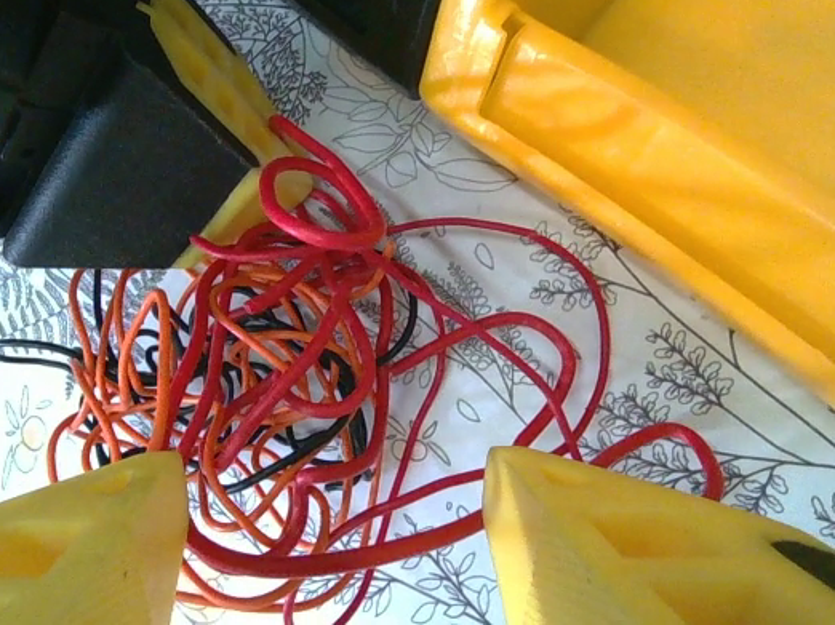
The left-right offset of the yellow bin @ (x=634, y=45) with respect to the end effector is 7.0 cm right.
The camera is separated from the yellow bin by 14.3 cm.
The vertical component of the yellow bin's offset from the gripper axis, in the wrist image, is 5.2 cm up.
